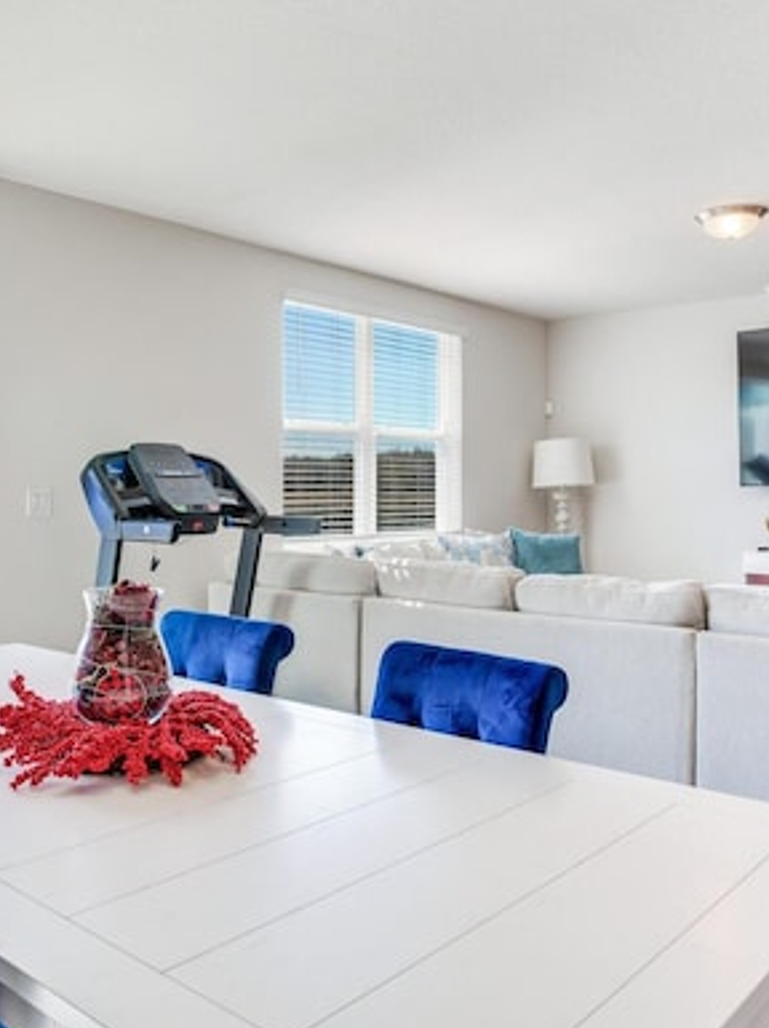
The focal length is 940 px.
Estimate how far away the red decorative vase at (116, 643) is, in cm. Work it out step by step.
Edges: (122, 581), (122, 722)
True size ≈ 23.3 cm
Apparent size = 722 − 581 = 141 px
Distance = focal length × true size ÷ apparent size = 940 × 23.3 ÷ 141 = 155.3 cm
